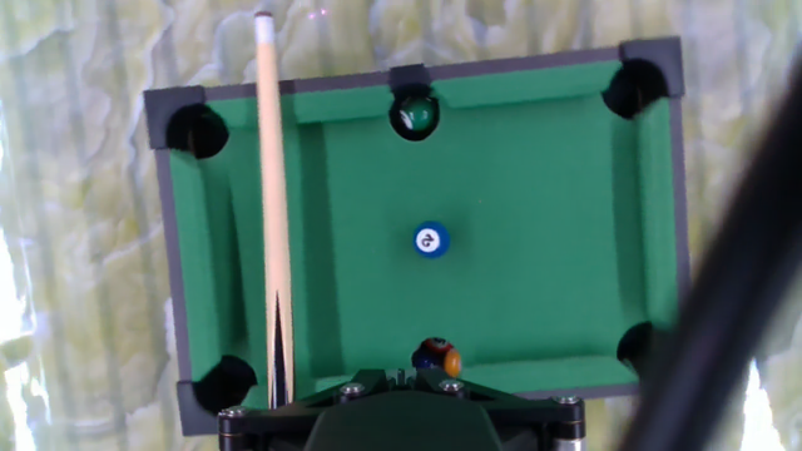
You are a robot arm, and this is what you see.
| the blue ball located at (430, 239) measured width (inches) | 0.9 |
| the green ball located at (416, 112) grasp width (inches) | 0.9 |
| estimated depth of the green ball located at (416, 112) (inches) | 14.5 |
